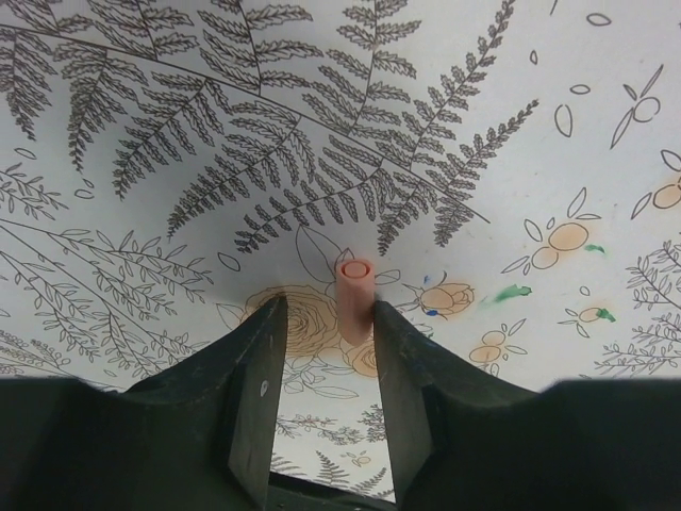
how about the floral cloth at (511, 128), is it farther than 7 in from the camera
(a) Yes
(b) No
(b) No
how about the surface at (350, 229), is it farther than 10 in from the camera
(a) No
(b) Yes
(a) No
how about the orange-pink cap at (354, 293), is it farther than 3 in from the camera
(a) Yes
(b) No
(a) Yes
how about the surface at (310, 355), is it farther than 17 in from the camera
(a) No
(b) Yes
(a) No
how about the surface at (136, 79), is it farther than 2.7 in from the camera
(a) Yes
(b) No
(a) Yes
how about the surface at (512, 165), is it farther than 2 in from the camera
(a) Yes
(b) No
(a) Yes
